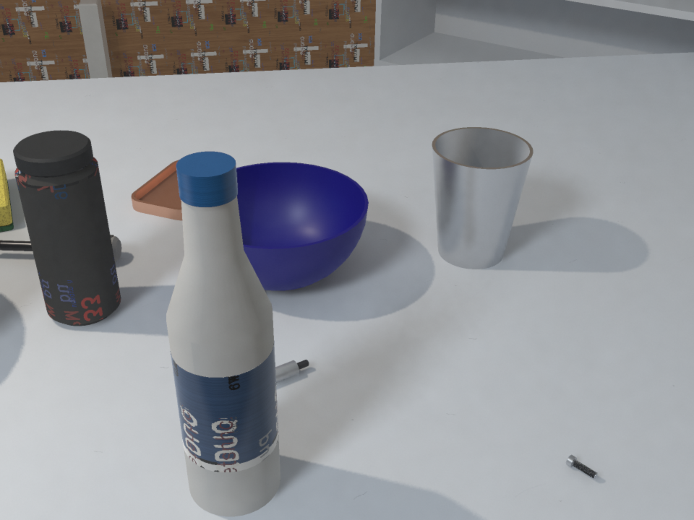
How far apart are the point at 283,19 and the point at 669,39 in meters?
1.677

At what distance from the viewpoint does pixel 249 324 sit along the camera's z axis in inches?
17.25

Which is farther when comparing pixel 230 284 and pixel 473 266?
pixel 473 266

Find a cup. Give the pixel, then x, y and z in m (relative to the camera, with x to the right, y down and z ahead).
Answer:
[477,193], at (0.113, -0.058, 0.697)

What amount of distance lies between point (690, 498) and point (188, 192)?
0.377 metres

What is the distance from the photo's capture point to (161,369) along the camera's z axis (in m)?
0.626

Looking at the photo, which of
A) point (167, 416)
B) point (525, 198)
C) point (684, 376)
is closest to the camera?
point (167, 416)

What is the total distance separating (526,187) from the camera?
0.892 metres

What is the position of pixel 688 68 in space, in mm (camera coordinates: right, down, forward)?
(524, -294, 1234)

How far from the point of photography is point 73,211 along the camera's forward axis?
0.611m

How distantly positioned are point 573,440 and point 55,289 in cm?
41.5

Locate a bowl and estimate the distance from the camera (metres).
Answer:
[296,219], 0.785 metres

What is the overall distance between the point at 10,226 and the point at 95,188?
22.7 cm

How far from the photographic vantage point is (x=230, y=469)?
0.484 meters

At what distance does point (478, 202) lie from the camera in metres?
0.703

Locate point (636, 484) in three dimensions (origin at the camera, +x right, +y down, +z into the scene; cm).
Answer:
(19.2, 14.9, 53.3)

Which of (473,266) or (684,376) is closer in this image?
(684,376)

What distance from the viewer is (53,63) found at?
2.817 meters

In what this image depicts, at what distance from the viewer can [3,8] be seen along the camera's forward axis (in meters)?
2.688
